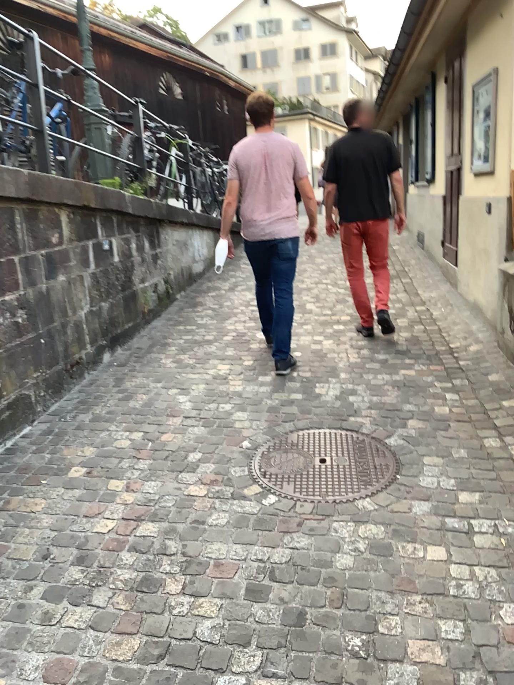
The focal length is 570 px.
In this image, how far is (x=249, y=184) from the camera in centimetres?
380

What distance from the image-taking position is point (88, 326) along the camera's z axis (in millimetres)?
4227

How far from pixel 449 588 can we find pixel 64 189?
3.23 m

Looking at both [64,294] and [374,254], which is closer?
[64,294]

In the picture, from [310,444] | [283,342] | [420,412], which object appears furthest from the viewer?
[283,342]

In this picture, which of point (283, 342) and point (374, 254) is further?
point (374, 254)

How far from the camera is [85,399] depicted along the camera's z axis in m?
3.77

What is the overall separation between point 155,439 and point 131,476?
40 cm

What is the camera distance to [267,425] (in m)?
3.26

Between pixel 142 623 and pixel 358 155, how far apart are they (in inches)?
138

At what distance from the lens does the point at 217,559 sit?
2186 mm

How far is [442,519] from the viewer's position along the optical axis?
7.66 ft

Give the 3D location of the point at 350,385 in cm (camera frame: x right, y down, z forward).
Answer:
(61, 29, 374)

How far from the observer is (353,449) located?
9.63 ft

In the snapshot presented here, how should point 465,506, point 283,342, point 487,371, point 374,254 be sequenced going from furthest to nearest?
point 374,254
point 283,342
point 487,371
point 465,506

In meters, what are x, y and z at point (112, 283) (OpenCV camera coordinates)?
(-1.21, -0.47, 4.73)

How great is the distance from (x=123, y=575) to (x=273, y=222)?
2474 millimetres

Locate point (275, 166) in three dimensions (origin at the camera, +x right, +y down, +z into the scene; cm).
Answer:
(12, -116, 380)

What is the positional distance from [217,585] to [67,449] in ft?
4.63

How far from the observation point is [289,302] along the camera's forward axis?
13.5ft

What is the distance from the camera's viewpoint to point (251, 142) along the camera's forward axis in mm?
3830

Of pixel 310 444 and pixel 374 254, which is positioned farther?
pixel 374 254

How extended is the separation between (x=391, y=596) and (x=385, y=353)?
2.49 metres
